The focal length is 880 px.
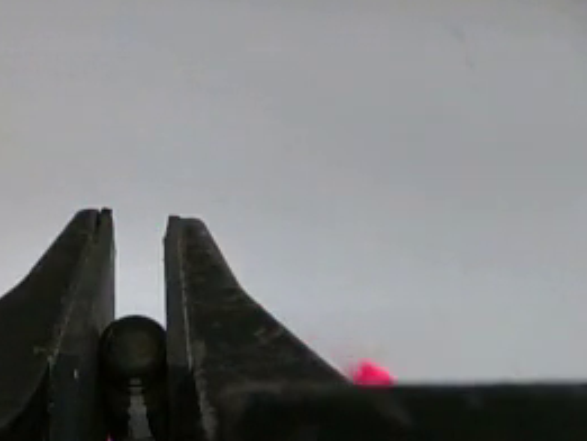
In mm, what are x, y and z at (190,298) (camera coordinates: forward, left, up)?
(103, 12, -9)

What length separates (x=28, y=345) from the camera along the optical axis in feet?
0.29

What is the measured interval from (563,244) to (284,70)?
252 millimetres

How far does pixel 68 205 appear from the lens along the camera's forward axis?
0.49 metres

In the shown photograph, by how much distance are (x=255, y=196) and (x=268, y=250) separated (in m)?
0.04

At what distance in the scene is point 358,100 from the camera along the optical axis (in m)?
0.64

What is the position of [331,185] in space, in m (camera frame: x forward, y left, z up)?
(0.597, -0.024, 0.024)

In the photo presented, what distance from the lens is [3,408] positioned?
0.07 metres

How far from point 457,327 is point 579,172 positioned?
0.21 meters

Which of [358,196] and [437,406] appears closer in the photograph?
[437,406]

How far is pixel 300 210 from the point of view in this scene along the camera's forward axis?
0.57 m

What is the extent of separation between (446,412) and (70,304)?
2.79 inches

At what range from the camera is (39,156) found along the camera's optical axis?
491mm

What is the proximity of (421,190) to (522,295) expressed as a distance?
0.334ft

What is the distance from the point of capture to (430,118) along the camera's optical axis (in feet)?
2.20

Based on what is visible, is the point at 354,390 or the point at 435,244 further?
the point at 435,244

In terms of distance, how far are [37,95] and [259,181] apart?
0.497 feet

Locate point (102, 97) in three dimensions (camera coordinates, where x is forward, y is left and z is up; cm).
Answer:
(52.8, 11.8, 7.5)

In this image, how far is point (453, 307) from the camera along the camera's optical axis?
0.61m

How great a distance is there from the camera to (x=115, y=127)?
0.53 metres
